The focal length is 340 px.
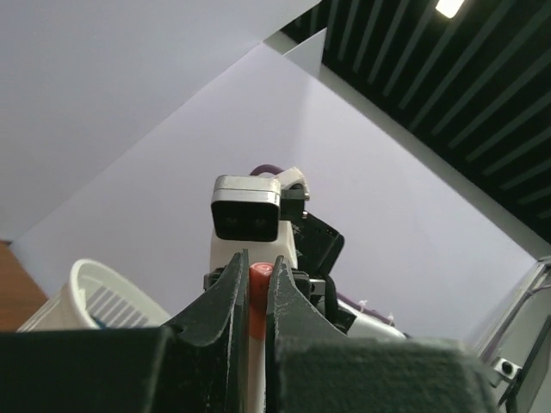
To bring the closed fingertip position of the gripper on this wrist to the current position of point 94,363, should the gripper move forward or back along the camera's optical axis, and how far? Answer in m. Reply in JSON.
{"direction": "back", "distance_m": 0.113}

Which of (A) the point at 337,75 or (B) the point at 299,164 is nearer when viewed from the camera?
(B) the point at 299,164

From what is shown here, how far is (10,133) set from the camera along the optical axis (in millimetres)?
657

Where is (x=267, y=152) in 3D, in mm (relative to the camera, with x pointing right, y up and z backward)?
(-39, 158, -941)

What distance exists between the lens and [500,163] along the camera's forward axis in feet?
10.722

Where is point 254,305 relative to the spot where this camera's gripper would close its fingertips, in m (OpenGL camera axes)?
(-0.002, -0.011, 0.025)

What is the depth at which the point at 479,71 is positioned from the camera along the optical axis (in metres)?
2.895

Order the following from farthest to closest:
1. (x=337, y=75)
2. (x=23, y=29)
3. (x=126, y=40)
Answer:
1. (x=337, y=75)
2. (x=126, y=40)
3. (x=23, y=29)

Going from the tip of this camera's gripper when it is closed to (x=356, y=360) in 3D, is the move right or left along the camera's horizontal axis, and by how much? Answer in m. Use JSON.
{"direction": "right", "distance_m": 0.016}

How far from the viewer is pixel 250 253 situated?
0.225 meters

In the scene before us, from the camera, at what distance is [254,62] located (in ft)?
3.349

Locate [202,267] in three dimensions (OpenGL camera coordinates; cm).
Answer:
(-20.0, -14.8, -85.9)

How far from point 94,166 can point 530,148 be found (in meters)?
3.439

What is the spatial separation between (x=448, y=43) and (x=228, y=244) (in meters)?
3.444

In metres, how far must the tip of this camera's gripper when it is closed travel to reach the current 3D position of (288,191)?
0.076

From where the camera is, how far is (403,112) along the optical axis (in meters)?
3.725

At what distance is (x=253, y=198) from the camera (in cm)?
20.0

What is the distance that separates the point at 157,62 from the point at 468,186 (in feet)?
11.360

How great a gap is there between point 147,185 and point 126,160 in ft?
0.333

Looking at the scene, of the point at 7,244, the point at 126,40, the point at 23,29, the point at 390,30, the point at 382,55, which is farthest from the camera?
the point at 382,55

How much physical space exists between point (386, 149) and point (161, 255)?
67.3cm

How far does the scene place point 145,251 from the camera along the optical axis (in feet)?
2.853

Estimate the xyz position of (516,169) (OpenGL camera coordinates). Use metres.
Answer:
(2.260, 0.388, -3.192)

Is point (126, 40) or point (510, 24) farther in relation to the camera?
point (510, 24)

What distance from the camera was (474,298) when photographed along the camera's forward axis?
2.711 ft

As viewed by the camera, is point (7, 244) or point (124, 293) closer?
point (124, 293)

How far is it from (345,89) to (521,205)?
220.9 cm
